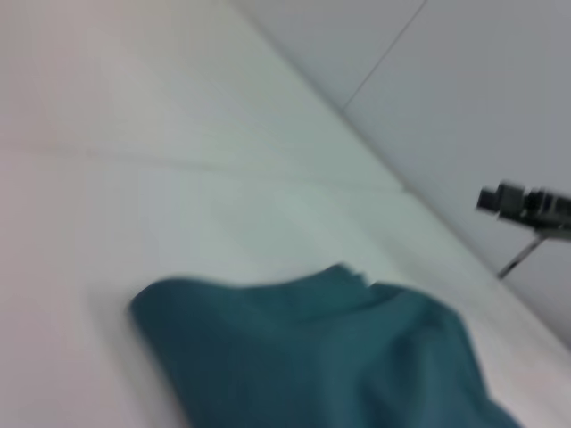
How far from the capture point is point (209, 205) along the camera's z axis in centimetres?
47.3

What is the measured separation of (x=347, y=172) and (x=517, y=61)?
291 mm

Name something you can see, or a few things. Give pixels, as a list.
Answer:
- blue shirt (320, 356)

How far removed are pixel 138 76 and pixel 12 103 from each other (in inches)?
8.11

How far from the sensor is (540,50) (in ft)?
2.550

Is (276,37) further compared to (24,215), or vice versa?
(276,37)

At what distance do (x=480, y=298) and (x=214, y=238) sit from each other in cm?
43.5

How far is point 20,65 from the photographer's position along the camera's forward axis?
18.06 inches

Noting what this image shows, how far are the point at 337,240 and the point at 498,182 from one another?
35.3cm

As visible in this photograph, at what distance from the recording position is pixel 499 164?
81.1 centimetres

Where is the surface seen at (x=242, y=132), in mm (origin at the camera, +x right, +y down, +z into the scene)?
(-46, -104, 662)

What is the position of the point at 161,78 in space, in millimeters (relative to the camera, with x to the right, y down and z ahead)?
(-138, -161, 634)

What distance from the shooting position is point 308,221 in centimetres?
57.6

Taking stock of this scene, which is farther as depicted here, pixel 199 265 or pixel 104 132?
pixel 104 132

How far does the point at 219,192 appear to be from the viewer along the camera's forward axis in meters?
0.503

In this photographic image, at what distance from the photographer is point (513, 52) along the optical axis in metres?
0.798

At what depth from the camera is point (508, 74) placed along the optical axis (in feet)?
2.634

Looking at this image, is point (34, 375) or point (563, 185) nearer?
point (34, 375)
